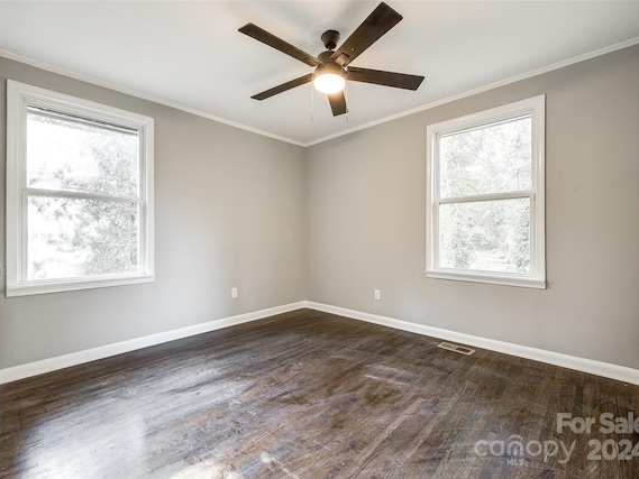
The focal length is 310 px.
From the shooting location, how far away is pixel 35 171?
259 cm

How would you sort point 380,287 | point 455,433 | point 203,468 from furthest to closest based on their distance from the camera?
point 380,287, point 455,433, point 203,468

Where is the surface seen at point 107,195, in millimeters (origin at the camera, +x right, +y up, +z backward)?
(-2037, 421, -2964)

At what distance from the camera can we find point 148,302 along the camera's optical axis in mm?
3239

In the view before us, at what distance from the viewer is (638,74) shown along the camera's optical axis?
2423 mm

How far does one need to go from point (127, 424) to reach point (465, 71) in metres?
3.75

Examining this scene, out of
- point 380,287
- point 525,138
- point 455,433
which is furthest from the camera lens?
point 380,287

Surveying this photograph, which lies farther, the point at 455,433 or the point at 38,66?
the point at 38,66

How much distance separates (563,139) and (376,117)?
75.0 inches

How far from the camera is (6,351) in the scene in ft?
7.97

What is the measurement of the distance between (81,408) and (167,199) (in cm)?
205

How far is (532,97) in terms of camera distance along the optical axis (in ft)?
9.44

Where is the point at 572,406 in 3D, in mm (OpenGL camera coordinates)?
(1681, -1114, -2123)

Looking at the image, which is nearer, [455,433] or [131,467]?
[131,467]

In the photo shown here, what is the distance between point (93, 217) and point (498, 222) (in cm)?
389

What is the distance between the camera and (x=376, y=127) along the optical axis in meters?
4.02

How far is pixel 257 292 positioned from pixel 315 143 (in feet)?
7.79

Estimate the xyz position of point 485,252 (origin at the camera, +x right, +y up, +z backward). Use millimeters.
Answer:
(1683, -136, -3217)

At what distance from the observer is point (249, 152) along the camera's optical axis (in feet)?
13.7

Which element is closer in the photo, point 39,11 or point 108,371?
point 39,11

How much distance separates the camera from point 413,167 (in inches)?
145

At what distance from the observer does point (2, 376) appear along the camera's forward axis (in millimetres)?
2393

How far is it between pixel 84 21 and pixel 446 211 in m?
3.51
